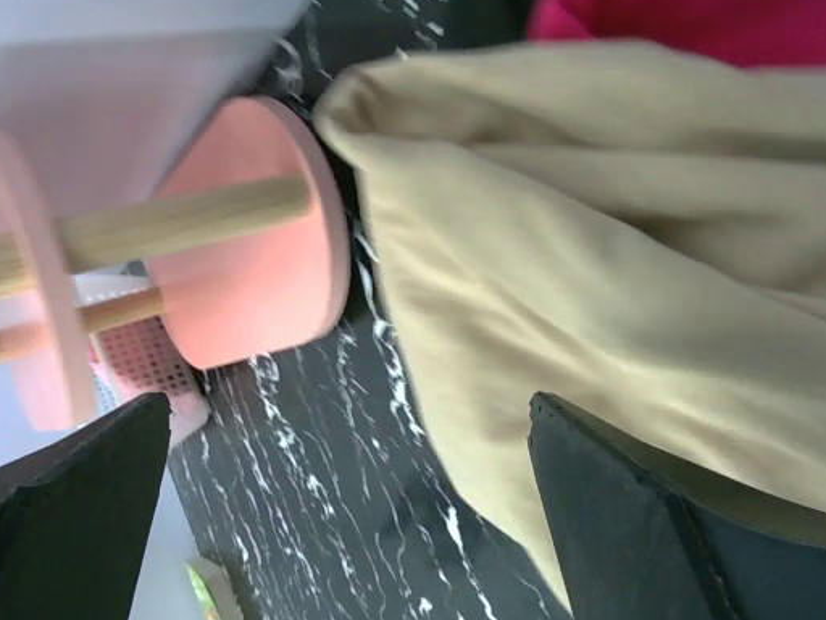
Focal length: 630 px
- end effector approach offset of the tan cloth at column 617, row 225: 0.037 metres
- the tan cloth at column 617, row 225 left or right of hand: right
